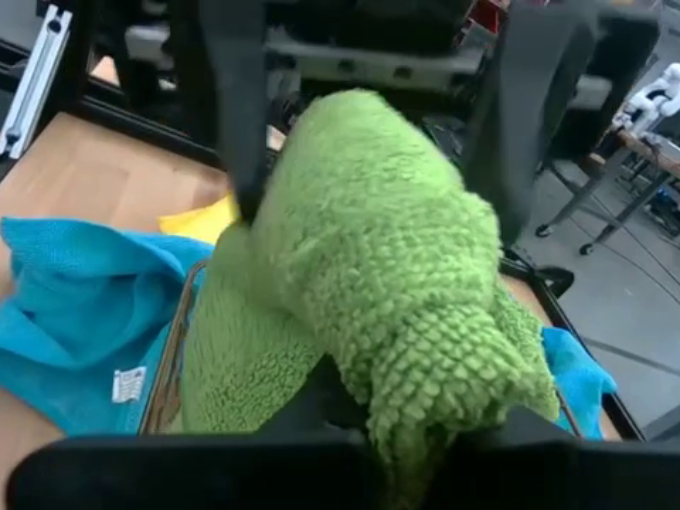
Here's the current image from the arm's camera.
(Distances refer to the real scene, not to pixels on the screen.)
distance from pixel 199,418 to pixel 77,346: 211 millimeters.
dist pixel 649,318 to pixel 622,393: 1340 millimeters.
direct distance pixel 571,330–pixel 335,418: 712 millimeters.
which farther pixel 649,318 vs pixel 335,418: Pixel 649,318.
